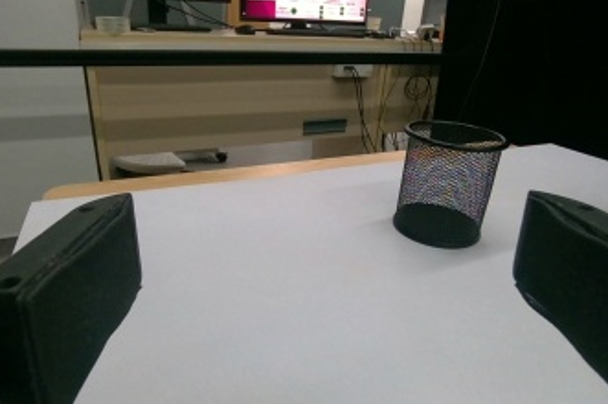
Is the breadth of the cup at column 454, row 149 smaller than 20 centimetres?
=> yes
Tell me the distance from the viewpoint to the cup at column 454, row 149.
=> 12.7 inches
